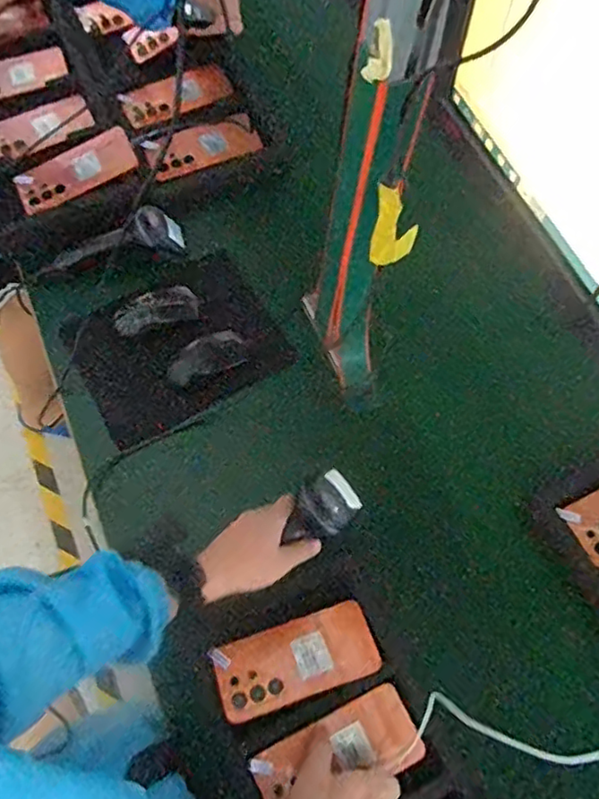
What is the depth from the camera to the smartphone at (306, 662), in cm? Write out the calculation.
Opposite edges: (217, 690), (371, 633)
Real size across the line of sight ≈ 17.4 cm
Apparent size = √((371 - 217)² + (690 - 633)²) = 164 px
Focal length ≈ 600 px
Distance from the camera = focal length × real size / apparent size = 600 × 17.4 / 164 = 63.7 cm
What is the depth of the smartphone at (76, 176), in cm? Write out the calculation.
Opposite edges: (20, 200), (132, 144)
Real size across the line of sight ≈ 17.2 cm
Apparent size = √((132 - 20)² + (200 - 144)²) = 125 px
Distance from the camera = focal length × real size / apparent size = 600 × 17.2 / 125 = 82.6 cm
